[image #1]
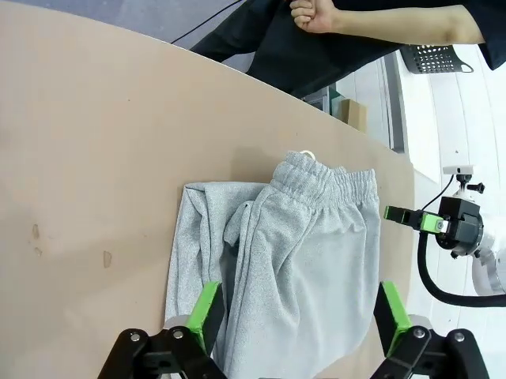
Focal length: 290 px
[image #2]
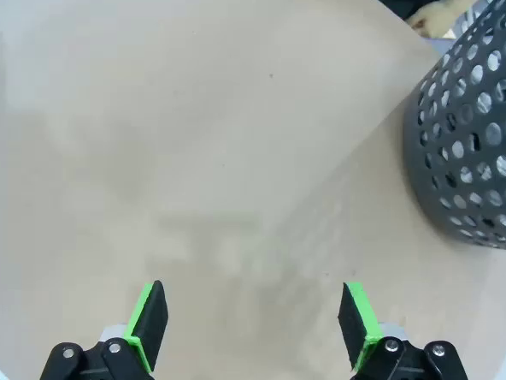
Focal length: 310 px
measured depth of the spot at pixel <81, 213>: 8.8 in
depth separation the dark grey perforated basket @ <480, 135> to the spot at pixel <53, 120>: 2.6 in
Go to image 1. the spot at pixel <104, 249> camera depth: 7.4 in
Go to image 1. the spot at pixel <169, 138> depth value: 9.0 in
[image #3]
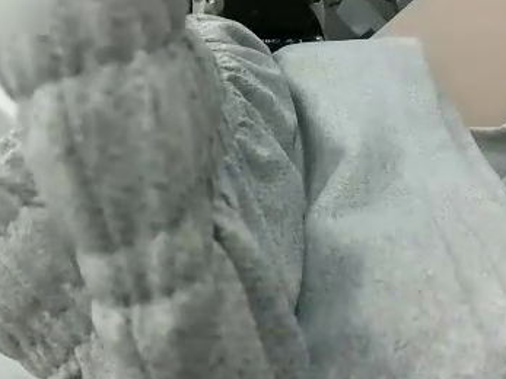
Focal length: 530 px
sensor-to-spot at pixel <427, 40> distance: 23.5 in
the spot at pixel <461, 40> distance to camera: 20.9 in
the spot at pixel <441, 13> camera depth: 24.1 in
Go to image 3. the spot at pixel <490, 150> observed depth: 15.4 in
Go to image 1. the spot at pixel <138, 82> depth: 8.2 in
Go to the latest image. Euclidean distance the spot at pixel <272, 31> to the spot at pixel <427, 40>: 14.9 in
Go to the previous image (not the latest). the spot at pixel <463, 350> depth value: 10.5 in
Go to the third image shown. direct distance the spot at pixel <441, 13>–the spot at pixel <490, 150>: 11.6 in
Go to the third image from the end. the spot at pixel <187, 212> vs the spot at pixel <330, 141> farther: the spot at pixel <330, 141>
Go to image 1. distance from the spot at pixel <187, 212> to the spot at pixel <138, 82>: 4.6 in
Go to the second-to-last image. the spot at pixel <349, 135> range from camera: 10.8 in
